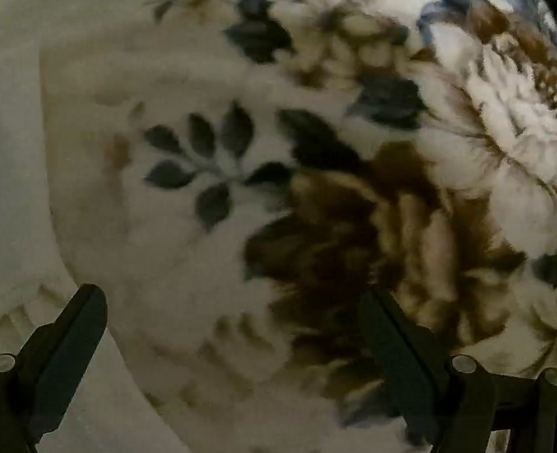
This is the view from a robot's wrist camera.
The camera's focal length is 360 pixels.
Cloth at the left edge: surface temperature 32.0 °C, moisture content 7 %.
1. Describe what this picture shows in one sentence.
A dim close-up of beige fabric printed with brown and cream flowers and dark leaves, with a piece of pale cloth at the left and black gripper parts along the bottom.
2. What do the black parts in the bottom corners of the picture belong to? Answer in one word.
Gripper
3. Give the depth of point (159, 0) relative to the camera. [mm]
207 mm
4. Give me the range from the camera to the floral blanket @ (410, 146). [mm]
208 mm
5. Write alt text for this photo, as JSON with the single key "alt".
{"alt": "Flower-patterned fabric in beige and brown beside plain pale cloth, seen between black gripper fingers"}
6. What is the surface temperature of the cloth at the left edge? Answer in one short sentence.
Its surface temperature is 32.0 °C.
